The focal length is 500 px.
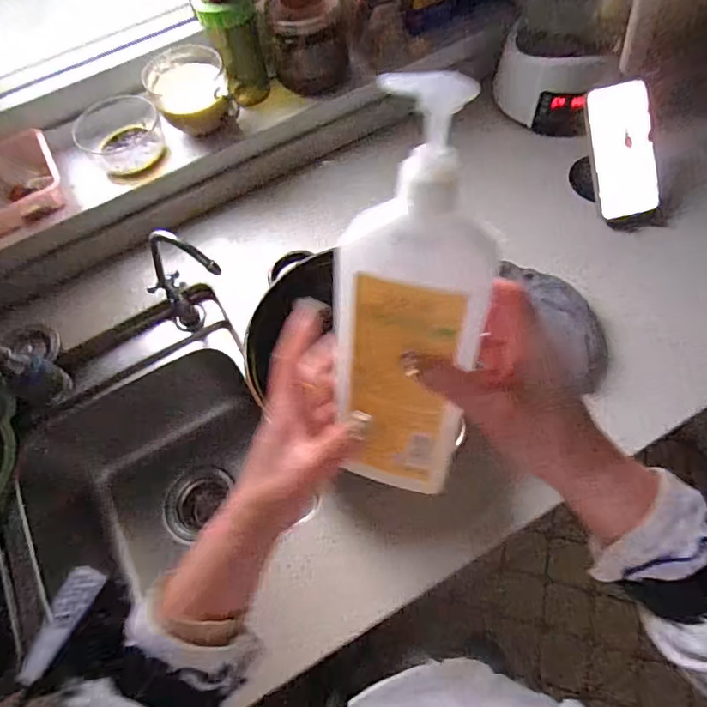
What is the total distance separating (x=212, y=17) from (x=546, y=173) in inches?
19.65

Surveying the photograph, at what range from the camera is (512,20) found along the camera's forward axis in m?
0.709

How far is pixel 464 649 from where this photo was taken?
0.500 meters

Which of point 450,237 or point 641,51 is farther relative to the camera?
point 641,51

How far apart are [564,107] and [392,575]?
656 mm

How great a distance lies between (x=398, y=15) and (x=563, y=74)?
244mm

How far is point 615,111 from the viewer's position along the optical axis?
2.061ft

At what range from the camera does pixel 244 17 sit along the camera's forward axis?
25.71 inches

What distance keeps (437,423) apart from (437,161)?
0.521 ft

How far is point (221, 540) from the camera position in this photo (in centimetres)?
31.7

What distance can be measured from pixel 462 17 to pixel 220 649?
2.738 feet

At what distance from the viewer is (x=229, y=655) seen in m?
0.313

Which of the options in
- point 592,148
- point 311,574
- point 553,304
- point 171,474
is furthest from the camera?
point 171,474

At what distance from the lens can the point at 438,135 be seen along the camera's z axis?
236 millimetres

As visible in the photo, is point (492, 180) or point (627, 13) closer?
point (627, 13)

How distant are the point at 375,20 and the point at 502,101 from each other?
221 millimetres

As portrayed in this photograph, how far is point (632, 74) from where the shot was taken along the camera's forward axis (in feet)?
2.039

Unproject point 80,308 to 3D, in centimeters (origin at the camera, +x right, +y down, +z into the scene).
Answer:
(-37.5, -6.2, 68.6)

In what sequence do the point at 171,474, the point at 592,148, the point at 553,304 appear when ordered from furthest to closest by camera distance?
the point at 171,474, the point at 592,148, the point at 553,304

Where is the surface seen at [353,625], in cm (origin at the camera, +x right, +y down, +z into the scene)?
(0.0, 26.8, 49.2)

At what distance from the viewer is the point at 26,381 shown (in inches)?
17.85

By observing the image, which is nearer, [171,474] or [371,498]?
[371,498]

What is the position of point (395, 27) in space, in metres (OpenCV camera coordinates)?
(0.060, -0.468, 0.717)
